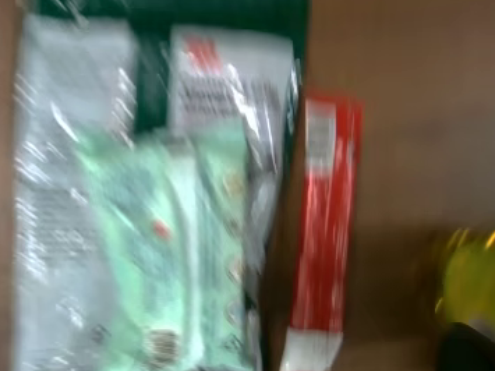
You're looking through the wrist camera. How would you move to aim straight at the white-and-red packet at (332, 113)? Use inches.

2.2 right; 0.2 up

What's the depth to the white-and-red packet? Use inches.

9.3

